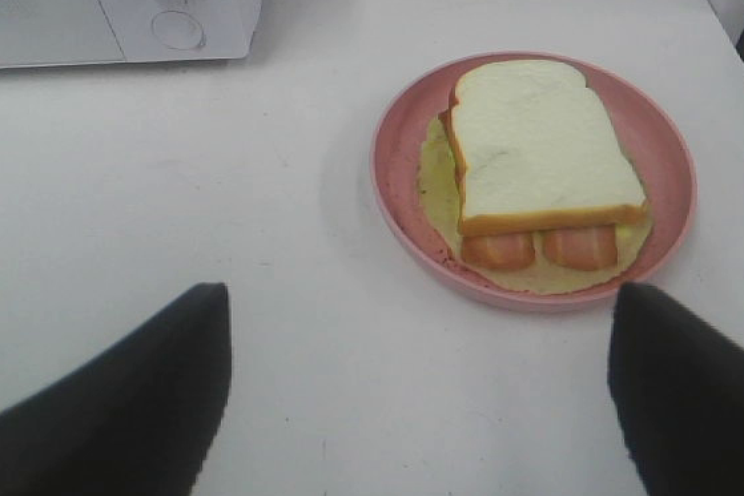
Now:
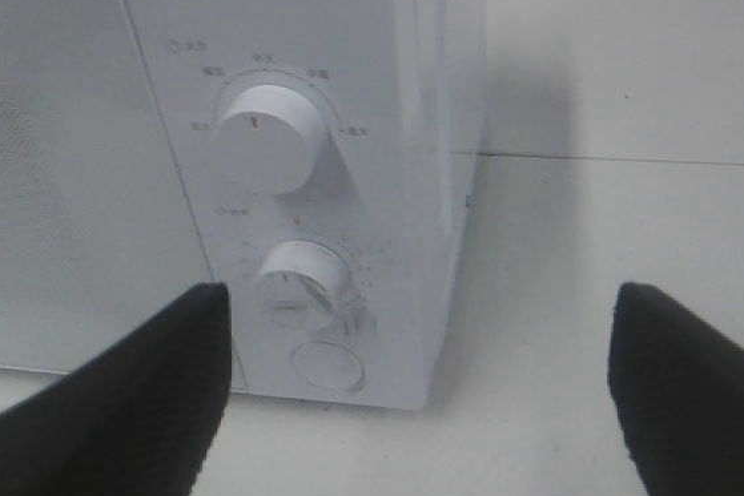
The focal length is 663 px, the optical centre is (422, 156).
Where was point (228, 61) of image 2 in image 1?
out of view
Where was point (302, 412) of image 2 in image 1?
[167, 75]
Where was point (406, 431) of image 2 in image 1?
[240, 75]
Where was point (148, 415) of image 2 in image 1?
on the gripper
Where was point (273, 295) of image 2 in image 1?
out of view
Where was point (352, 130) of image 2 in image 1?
out of view
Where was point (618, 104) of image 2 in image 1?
out of view
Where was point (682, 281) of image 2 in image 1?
out of view
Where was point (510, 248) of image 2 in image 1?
out of view
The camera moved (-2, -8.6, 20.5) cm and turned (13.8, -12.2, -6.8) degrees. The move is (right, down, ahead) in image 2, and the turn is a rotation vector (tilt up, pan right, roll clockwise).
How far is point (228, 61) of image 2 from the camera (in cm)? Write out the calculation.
Match in image 1: out of view, so can't triangulate
Depth ≈ 23.5 cm
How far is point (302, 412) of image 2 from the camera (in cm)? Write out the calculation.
Match in image 1: (167, 75)
Lens distortion: small
Corrected for the turn = (167, 75) rotated by (-13.8, 12.2, 6.8) degrees = (321, 216)
Shift in y = 216 − 412 = -196 px
Pixels from centre = 216 − 156 = 60 px
Depth = (focal length × move down − pixels from centre × move ahead) ÷ shift = (663 × (-8.6) − 60 × 20.5) ÷ (-196) = (-5701.8 − 1230) ÷ (-196) = -6931.8 ÷ (-196) = 35.4 cm
